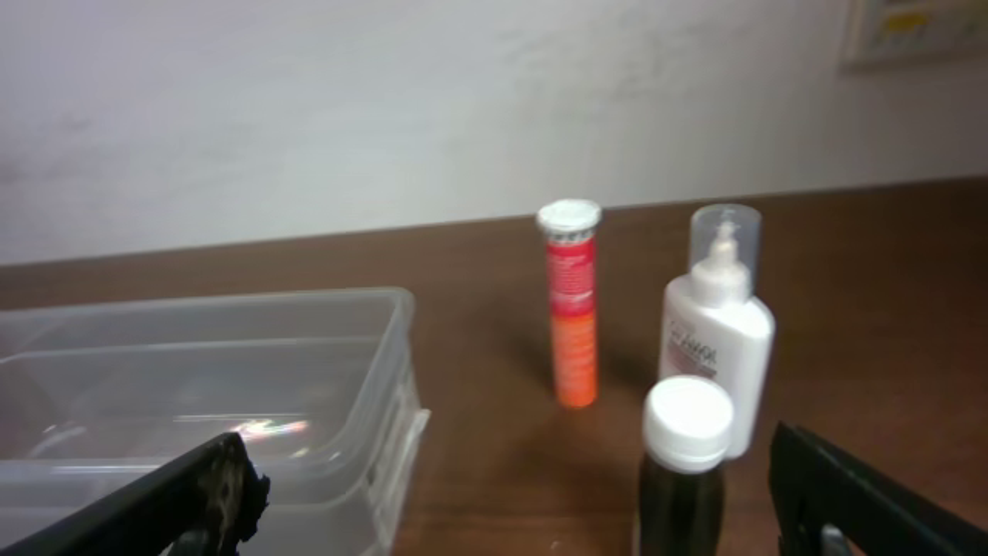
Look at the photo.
1. Would the white bottle located at (718, 323) be cut away before the middle if you cropped the photo bit by bit from its right side? Return JSON.
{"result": "yes"}
2. Could the gripper sweep through the whole left half of the photo and hit the white cap located at (687, 403)? Return JSON.
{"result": "no"}
3. Suppose the picture is rotated 270 degrees clockwise. Is the white cap located at (687, 403) then in the bottom or top half? Return JSON.
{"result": "top"}
4. If the picture stays fixed, which way must the frame move to put the white bottle located at (718, 323) in the centre, left or right? Return JSON.
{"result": "right"}
